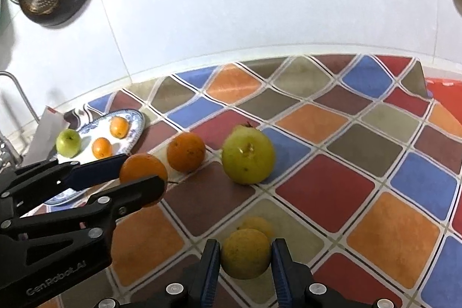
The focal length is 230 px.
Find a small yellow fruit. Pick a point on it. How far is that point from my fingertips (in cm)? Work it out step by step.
Where the fingertips would meet: pixel (247, 246), depth ≈ 12.9 cm
Small yellow fruit: pixel (247, 249), depth ≈ 11.3 cm
Forward = object depth - fingertip depth = 11.3 - 12.9 = -1.6 cm
Right of the fingertips ≈ 0.0 cm
Down from the fingertips ≈ -0.3 cm
Distance = √(forward² + right² + down²) = √((-1.6)² + 0.0² + (-0.3)²) = 1.6 cm
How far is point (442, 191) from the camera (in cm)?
16.4
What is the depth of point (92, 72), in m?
0.354
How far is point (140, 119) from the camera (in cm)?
32.1
